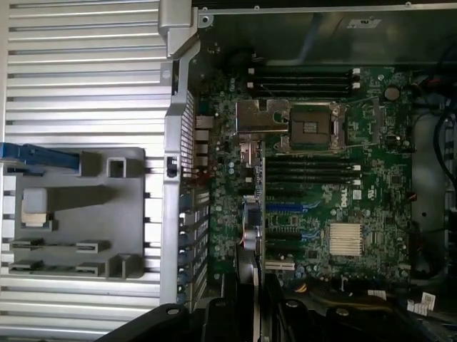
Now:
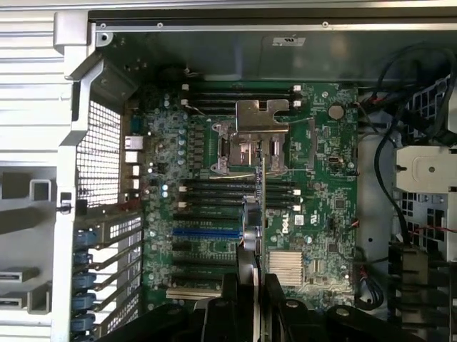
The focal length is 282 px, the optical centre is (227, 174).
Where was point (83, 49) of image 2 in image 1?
[186, 30]
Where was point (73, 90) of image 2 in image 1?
[173, 67]
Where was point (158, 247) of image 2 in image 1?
[223, 221]
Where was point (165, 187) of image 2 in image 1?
[231, 164]
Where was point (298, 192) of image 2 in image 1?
[358, 167]
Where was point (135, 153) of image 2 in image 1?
[206, 132]
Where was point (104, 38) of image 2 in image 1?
[205, 20]
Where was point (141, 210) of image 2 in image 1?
[208, 186]
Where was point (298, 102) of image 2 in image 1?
[358, 84]
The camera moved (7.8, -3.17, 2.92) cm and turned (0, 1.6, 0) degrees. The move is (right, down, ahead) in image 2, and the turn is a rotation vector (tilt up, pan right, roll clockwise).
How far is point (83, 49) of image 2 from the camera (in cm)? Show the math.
Match in image 1: (186, 30)
Lens distortion: small
With the camera's turn undone = (186, 30) rotated by (0, -1.6, 0) degrees = (178, 29)
Disparity in x = 178 - 83 = 95 px
Pixels from centre = 178 - 227 = -49 px
Depth = (focal length * move right - pixels from centre * move ahead) / disparity = (282 * 7.8 - (-49) * 2.92) / 95 = (2199.6 - (-143.08)) / 95 = 2342.68 / 95 = 24.7 cm
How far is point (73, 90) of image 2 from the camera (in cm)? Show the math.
Match in image 1: (173, 67)
Lens distortion: small
With the camera's turn undone = (173, 67) rotated by (0, -1.6, 0) degrees = (165, 66)
Disparity in x = 165 - 73 = 92 px
Pixels from centre = 165 - 227 = -62 px
Depth = (focal length * move right - pixels from centre * move ahead) / disparity = (282 * 7.8 - (-62) * 2.92) / 92 = (2199.6 - (-181.04)) / 92 = 2380.64 / 92 = 25.9 cm
